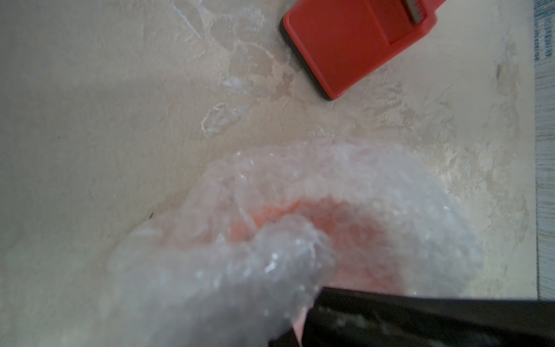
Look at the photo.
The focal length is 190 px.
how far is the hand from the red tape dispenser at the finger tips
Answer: 0.133 metres
